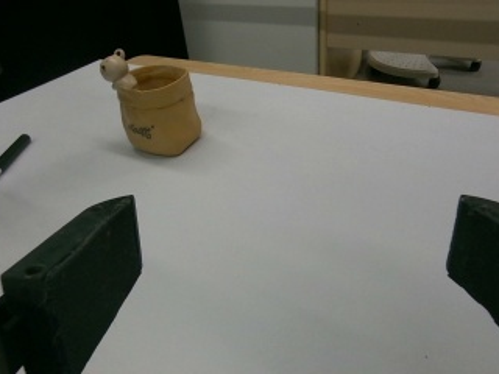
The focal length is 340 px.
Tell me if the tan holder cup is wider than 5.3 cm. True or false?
true
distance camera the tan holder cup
Somewhere near 33.9 cm.
